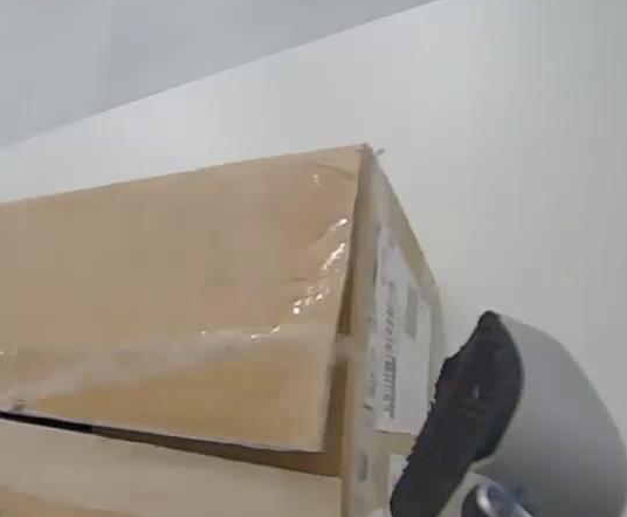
The pale printed label at (390, 335) and point (289, 103) sit about 0.271 m from each other.
The 3D distance between point (176, 216) and point (0, 372) comes to 0.119 m.
In this photo, of point (7, 67) and point (0, 372), the more distant one is point (7, 67).
